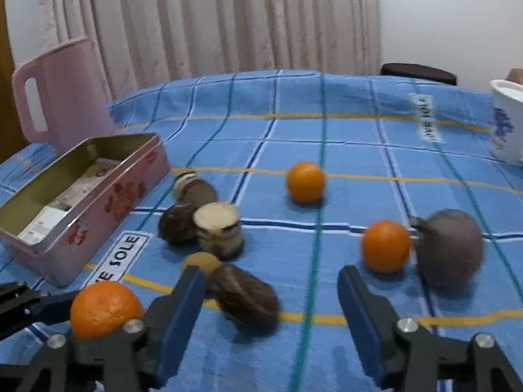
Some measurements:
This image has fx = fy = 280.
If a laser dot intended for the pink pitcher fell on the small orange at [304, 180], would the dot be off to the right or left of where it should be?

right

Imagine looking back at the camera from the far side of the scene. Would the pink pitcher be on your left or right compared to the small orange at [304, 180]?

right

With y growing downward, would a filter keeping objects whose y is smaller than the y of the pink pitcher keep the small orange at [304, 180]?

no

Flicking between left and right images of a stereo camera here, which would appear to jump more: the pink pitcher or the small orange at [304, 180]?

the small orange

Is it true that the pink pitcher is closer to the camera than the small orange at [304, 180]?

no

